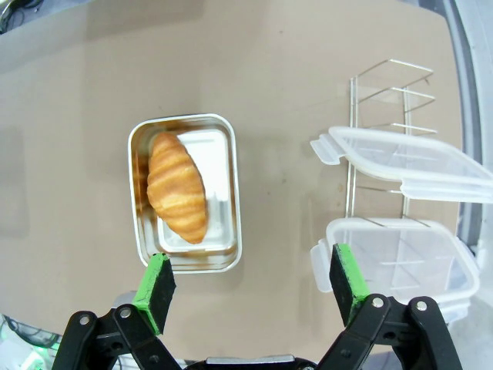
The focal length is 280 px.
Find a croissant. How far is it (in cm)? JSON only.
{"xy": [175, 185], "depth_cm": 32.3}
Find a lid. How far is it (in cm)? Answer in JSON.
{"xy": [444, 162], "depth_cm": 25.9}
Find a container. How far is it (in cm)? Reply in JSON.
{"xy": [206, 135], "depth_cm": 36.3}
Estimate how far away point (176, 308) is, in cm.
39.0
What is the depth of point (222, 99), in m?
0.359
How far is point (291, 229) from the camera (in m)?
0.376
